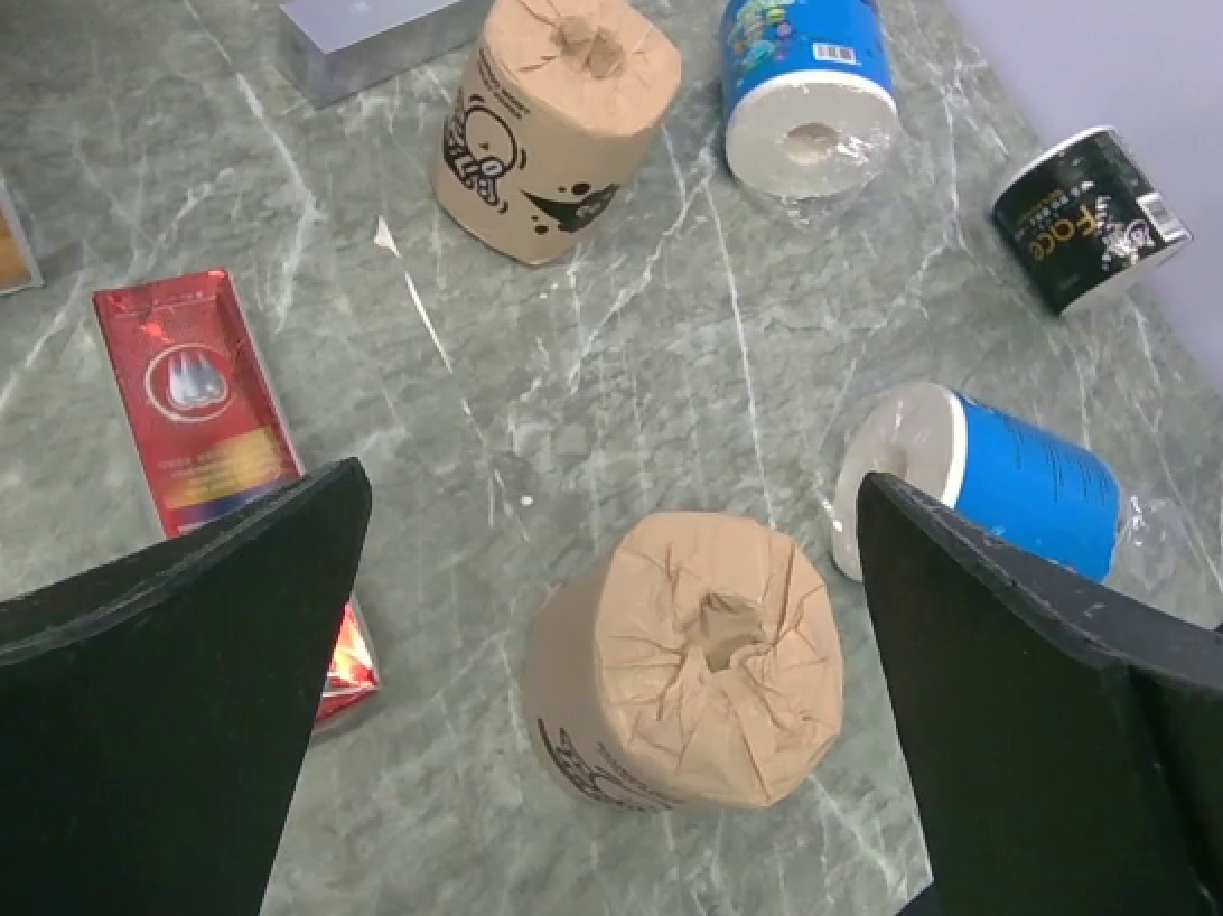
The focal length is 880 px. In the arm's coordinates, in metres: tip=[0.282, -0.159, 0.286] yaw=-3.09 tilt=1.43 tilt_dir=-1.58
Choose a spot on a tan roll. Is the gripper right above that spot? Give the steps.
Tan roll: pixel (572, 77)
Going straight down, the gripper lands at: (376, 730)
Gap right in the image ≈ 0.027 m
Gap up in the image ≈ 0.276 m
Image right, in the arm's axes = (cos(yaw), sin(yaw)) = (cos(-3.09), sin(-3.09)) = (-0.999, -0.052)
Image up, in the arm's axes = (-sin(yaw), cos(yaw)) = (0.052, -0.999)
Move = gap right × image right + gap up × image up = 0.027 × (-0.999, -0.052) + 0.276 × (0.052, -0.999) = (-0.013, -0.277) m
Goal = tip + move = (0.282, -0.159) + (-0.013, -0.277) = (0.269, -0.436) m
Distance to move = √((-0.013)² + (-0.277)²) = 0.277 m
Lined up (within 0.02 m)? 0.277 ≥ 0.02, so no
